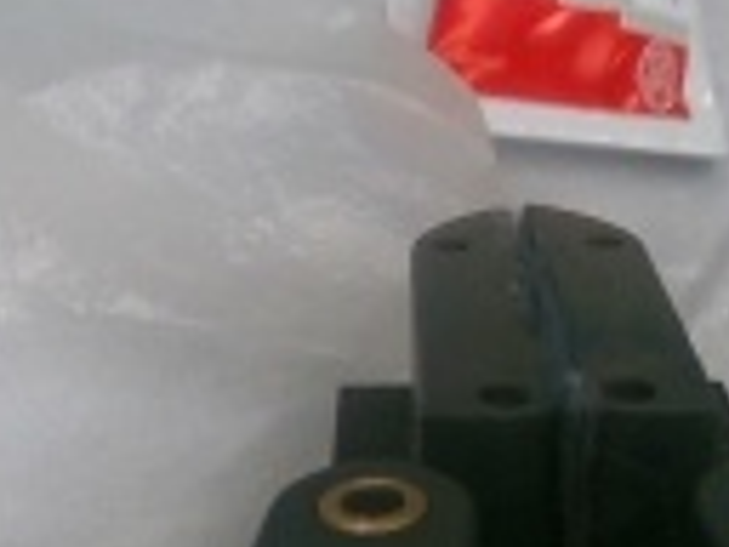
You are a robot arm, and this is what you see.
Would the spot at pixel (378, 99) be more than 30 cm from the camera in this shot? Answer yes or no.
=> No
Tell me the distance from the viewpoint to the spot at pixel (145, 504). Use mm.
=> Roughly 113 mm from the viewpoint.
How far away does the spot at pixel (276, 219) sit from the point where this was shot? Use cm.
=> Around 13.1 cm.
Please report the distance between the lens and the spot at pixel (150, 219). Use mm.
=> It's about 131 mm away.
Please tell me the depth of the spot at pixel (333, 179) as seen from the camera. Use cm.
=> Close to 13.3 cm.
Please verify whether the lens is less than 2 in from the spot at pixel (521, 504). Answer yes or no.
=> No
